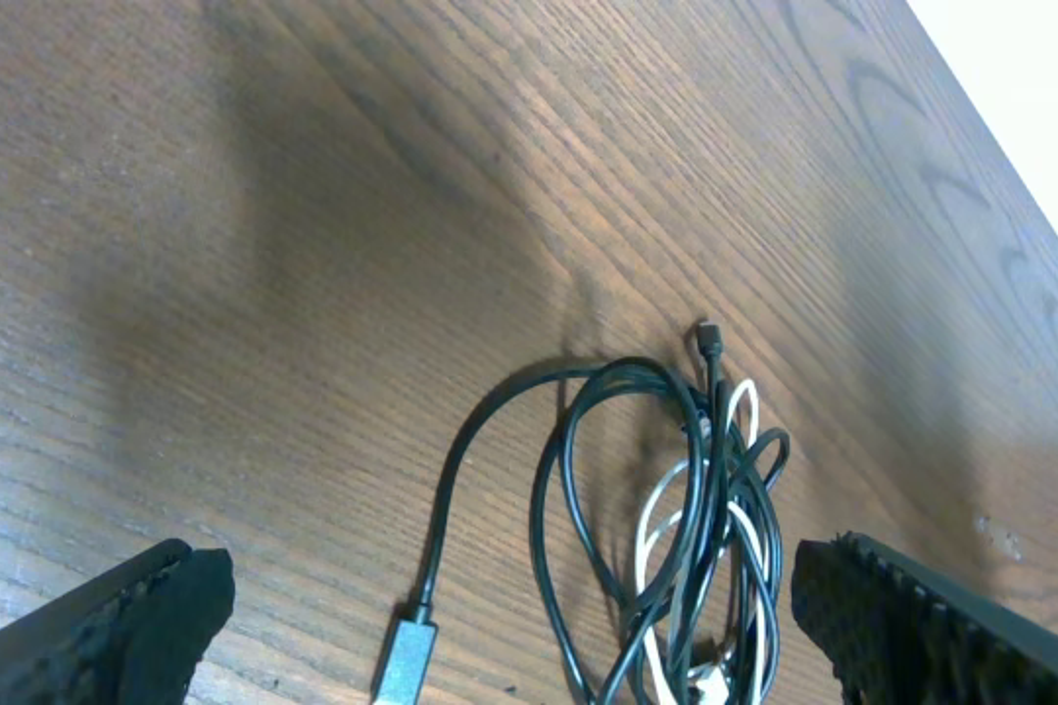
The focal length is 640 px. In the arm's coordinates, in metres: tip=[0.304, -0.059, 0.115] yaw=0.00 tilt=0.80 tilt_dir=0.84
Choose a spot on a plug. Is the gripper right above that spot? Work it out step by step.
Plug: pixel (412, 643)
Spot straight below the gripper: (284, 493)
Gap right in the image ≈ 0.043 m
Gap up in the image ≈ -0.052 m
Image right, in the arm's axes = (cos(yaw), sin(yaw)) = (cos(0.00), sin(0.00)) = (1.000, 0.000)
Image up, in the arm's axes = (-sin(yaw), cos(yaw)) = (0.000, 1.000)
Move = gap right × image right + gap up × image up = 0.043 × (1.000, 0.000) + (-0.052) × (0.000, 1.000) = (0.043, -0.052) m
New position = tip + move = (0.304, -0.059) + (0.043, -0.052) = (0.347, -0.111) m
Length of the move = √(0.043² + (-0.052)²) = 0.067 m
Lined up (within 0.02 m)? 0.067 ≥ 0.02, so no
